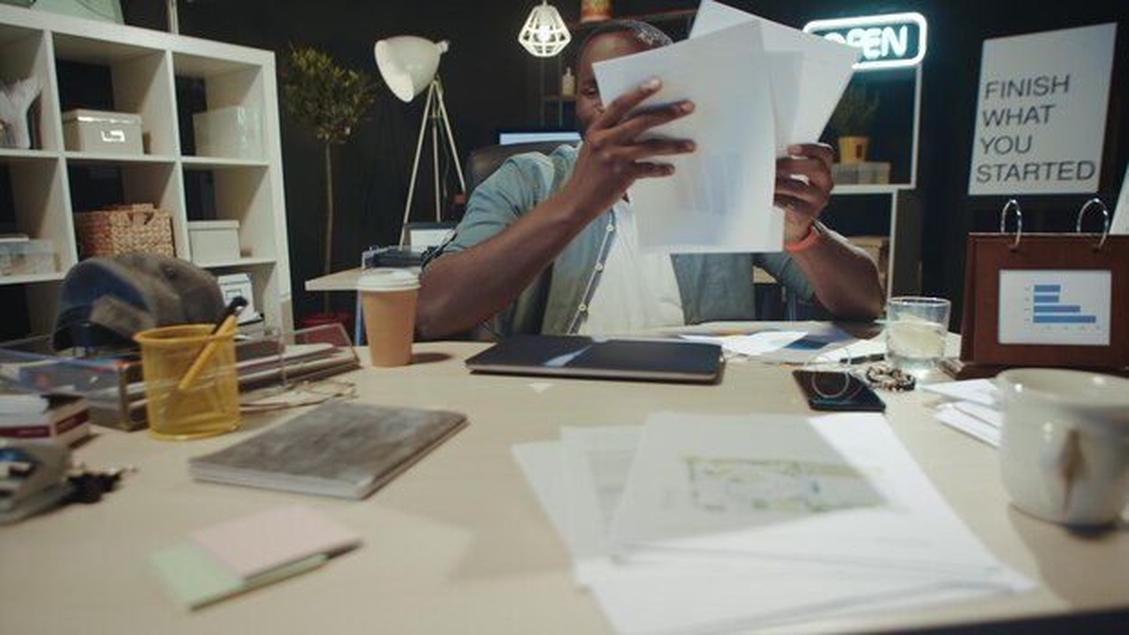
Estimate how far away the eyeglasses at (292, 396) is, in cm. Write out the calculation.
Endpoints: (241, 406), (356, 387)
Actual span ≈ 14.4 cm
Span in pixels = √((356 − 241)² + (406 − 387)²) = 117 px
Focal length ≈ 700 px
Depth = focal length × actual span ÷ span in pixels = 700 × 14.4 ÷ 117 = 86.2 cm
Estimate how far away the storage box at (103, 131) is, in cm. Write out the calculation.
Endpoints: (62, 129), (143, 133)
Actual span ≈ 26.3 cm
Span in pixels = √((143 − 62)² + (133 − 129)²) = 81 px
Depth = focal length × actual span ÷ span in pixels = 700 × 26.3 ÷ 81 = 227.3 cm
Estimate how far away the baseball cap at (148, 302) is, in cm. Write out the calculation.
Endpoints: (57, 309), (225, 303)
Actual span ≈ 21.2 cm
Span in pixels = √((225 − 57)² + (309 − 303)²) = 168 px
Depth = focal length × actual span ÷ span in pixels = 700 × 21.2 ÷ 168 = 88.3 cm
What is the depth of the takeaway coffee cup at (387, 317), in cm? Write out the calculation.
Endpoints: (387, 268), (387, 367)
Actual span ≈ 13.9 cm
Span in pixels = 367 − 268 = 99 px
Depth = focal length × actual span ÷ span in pixels = 700 × 13.9 ÷ 99 = 98.3 cm
